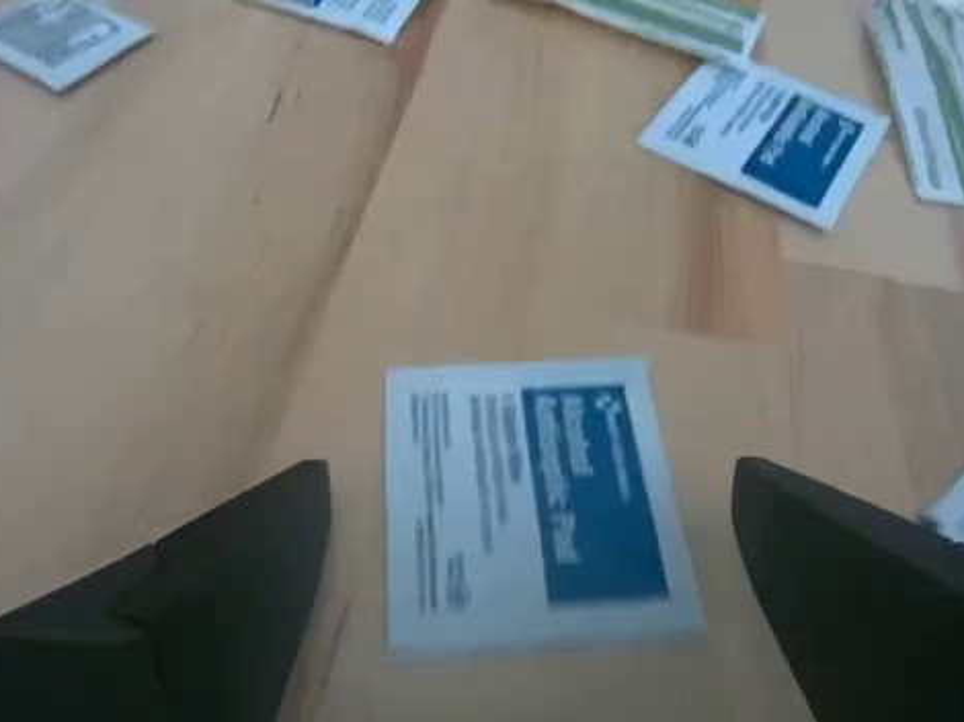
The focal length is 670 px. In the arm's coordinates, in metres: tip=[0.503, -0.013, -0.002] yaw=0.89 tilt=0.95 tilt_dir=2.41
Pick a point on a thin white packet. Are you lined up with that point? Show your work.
Thin white packet: at (749, 126)
Going straight down, the gripper lands at: (531, 497)
Error right in the picture ≈ 0.060 m
Error up in the picture ≈ 0.102 m
Picture right, in the arm's axes = (cos(yaw), sin(yaw)) = (cos(0.89), sin(0.89)) = (0.629, 0.777)
Picture up, in the arm's axes = (-sin(yaw), cos(yaw)) = (-0.777, 0.629)
Move = error right × picture right + error up × picture up = 0.060 × (0.629, 0.777) + 0.102 × (-0.777, 0.629) = (-0.042, 0.111) m
New position = tip + move = (0.503, -0.013) + (-0.042, 0.111) = (0.461, 0.098) m
Length of the move = √((-0.042)² + 0.111²) = 0.119 m
Lined up (within 0.02 m)? 0.119 ≥ 0.02, so no
